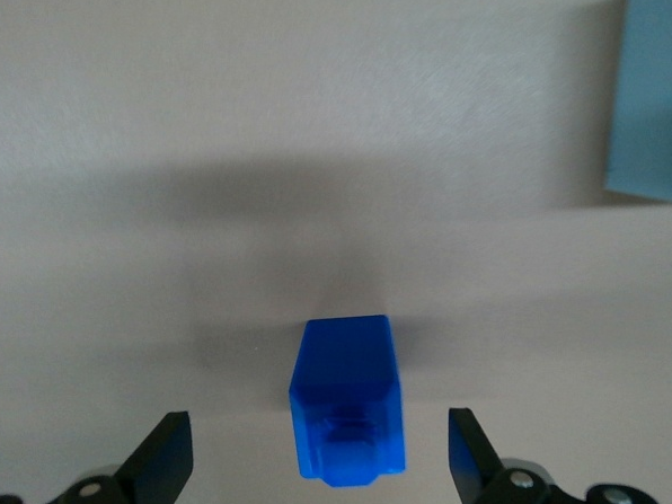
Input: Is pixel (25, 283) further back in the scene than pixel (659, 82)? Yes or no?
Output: Yes.
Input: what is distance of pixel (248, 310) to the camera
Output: 243 mm from the camera.
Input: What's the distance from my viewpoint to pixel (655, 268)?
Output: Estimated at 226 mm.
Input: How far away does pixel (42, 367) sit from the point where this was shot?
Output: Its depth is about 257 mm.
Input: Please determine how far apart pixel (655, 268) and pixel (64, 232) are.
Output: Looks like 318 mm.
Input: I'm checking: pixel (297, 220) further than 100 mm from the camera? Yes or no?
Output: Yes.
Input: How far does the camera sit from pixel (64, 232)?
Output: 237 mm, roughly.
